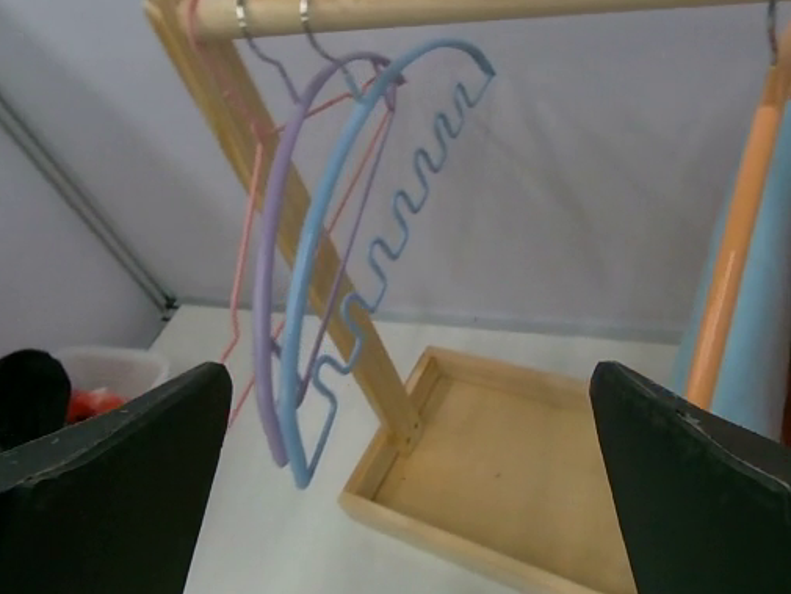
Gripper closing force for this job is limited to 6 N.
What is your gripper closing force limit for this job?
The gripper closing force limit is 6 N.
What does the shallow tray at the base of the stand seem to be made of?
Light-coloured wood
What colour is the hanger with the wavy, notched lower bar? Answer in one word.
Blue
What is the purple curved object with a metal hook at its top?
It is a clothes hanger.
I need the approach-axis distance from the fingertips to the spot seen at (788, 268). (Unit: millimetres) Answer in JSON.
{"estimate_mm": 155}
